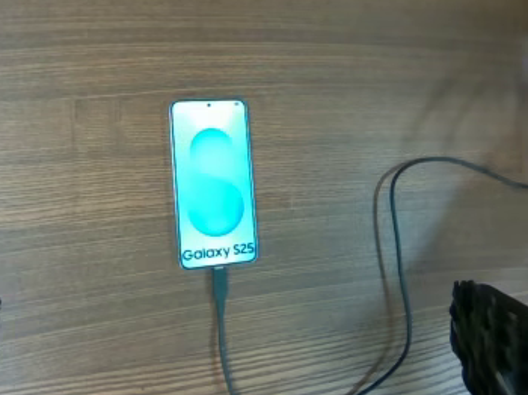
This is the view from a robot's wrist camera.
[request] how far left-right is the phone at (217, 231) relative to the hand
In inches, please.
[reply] 0.5 inches to the left
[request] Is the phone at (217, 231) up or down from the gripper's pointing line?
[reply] Down
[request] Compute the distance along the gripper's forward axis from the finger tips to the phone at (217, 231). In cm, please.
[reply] Approx. 27.5 centimetres
